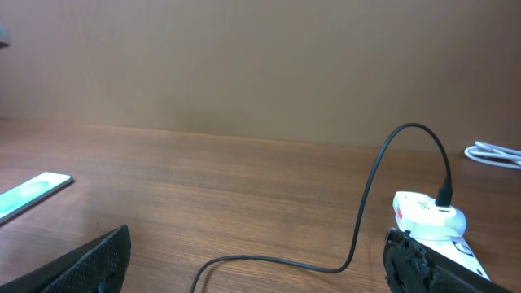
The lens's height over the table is 10 in.
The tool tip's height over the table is 7 in.
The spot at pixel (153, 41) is 9 in above the table.
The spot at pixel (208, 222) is 0 in above the table.
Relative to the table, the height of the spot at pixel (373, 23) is 10 in.
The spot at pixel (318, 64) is 7 in above the table.
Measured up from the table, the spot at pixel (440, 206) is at 2 in.
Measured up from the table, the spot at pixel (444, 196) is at 3 in.
